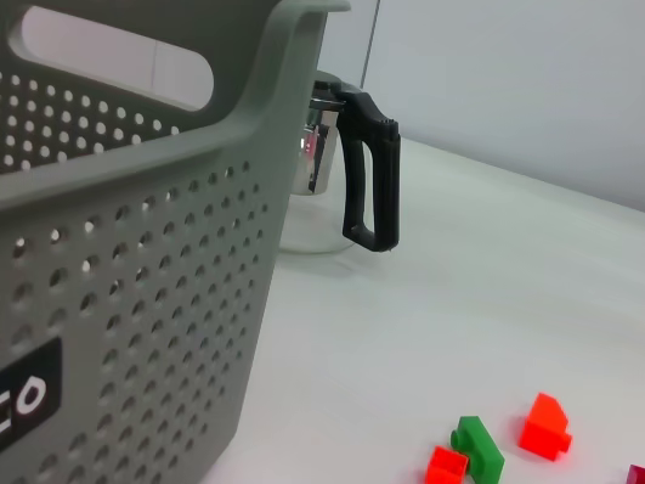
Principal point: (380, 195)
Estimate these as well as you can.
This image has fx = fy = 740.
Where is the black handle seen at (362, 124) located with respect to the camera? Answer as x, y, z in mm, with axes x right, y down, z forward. -11, -46, 489
